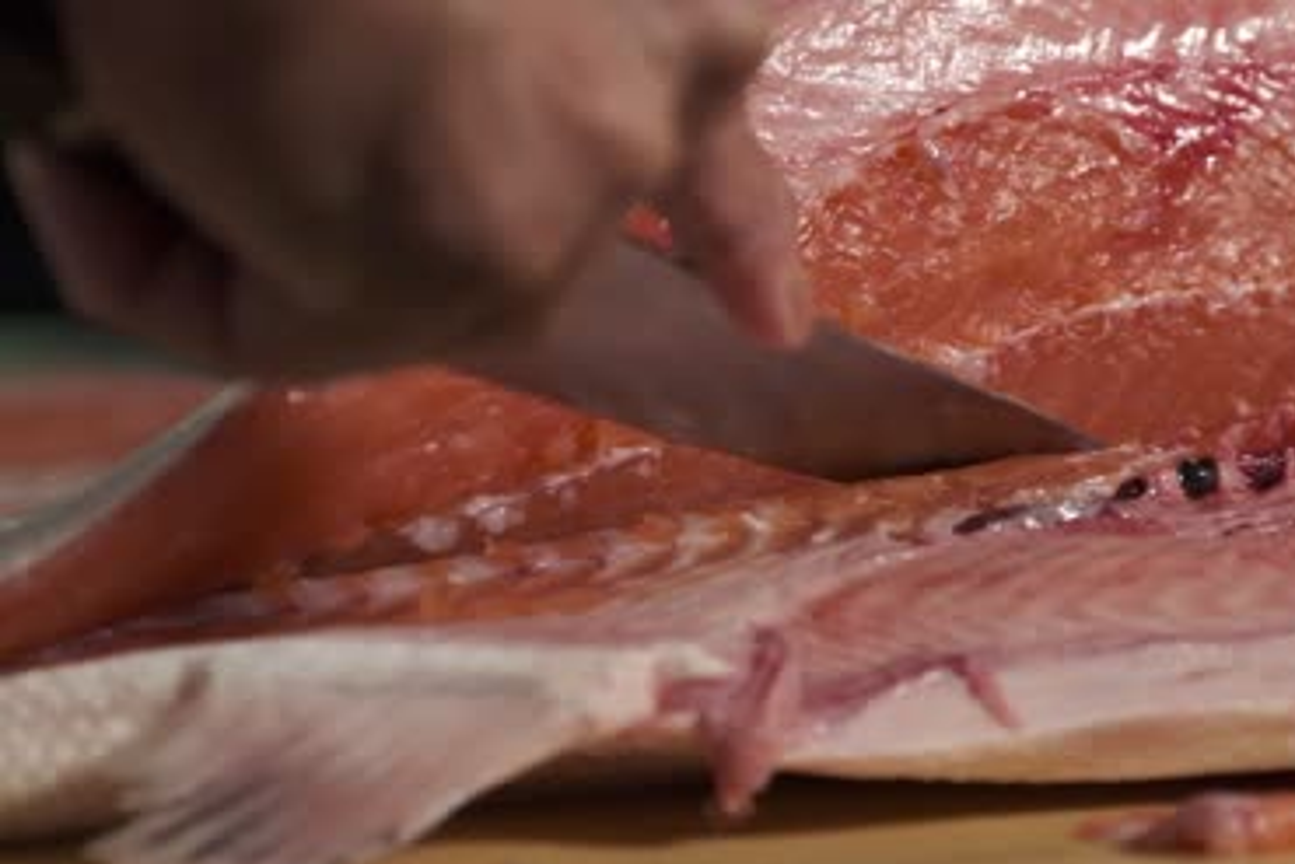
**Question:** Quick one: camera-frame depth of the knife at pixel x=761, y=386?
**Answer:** 767 millimetres

